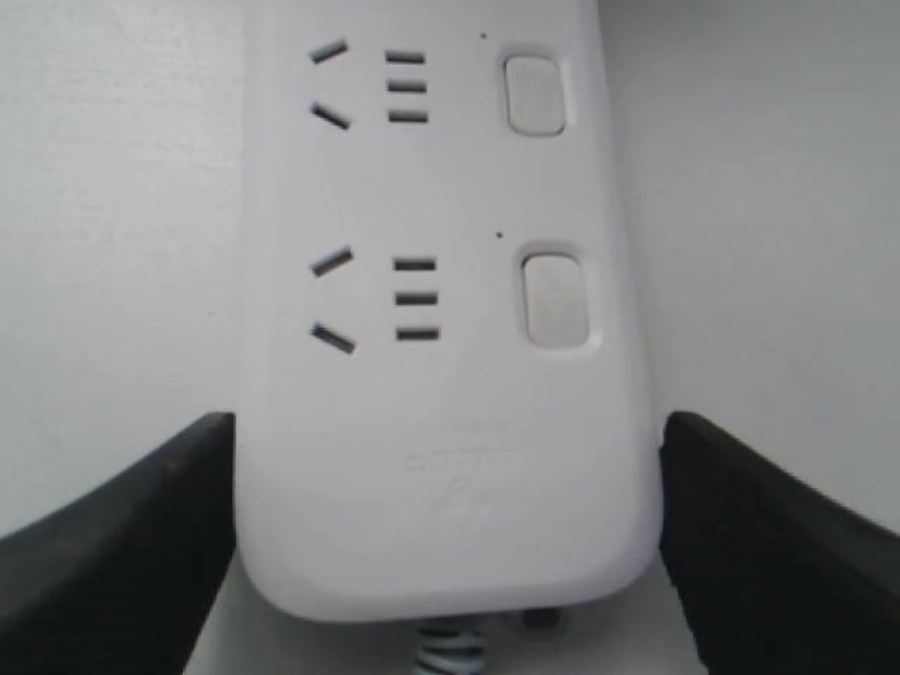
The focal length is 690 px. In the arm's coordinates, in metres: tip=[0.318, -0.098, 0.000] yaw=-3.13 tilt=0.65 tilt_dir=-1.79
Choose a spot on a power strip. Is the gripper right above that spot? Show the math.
Power strip: pixel (447, 442)
Where the gripper would land: (457, 491)
Gap right in the picture ≈ -0.003 m
Gap up in the picture ≈ 0.007 m
Picture right, in the arm's axes = (cos(yaw), sin(yaw)) = (cos(-3.13), sin(-3.13)) = (-1.000, -0.012)
Picture up, in the arm's axes = (-sin(yaw), cos(yaw)) = (0.012, -1.000)
Move = gap right × picture right + gap up × picture up = -0.003 × (-1.000, -0.012) + 0.007 × (0.012, -1.000) = (0.003, -0.007) m
New position = tip + move = (0.318, -0.098) + (0.003, -0.007) = (0.321, -0.105) m
Distance to move = √(0.003² + (-0.007)²) = 0.008 m
Lined up (within 0.02 m)? 0.008 < 0.02, so yes
